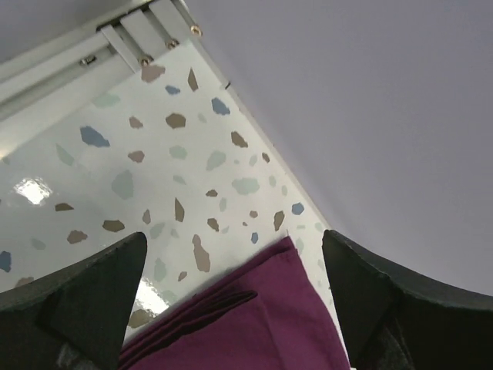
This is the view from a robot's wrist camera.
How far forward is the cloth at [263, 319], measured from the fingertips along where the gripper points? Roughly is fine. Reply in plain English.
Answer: 7 mm ahead.
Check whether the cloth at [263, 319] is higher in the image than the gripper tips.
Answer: No.
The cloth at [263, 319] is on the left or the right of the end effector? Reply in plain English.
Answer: My answer: right.
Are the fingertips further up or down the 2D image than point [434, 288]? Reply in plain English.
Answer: The fingertips are further up in the 2D image.
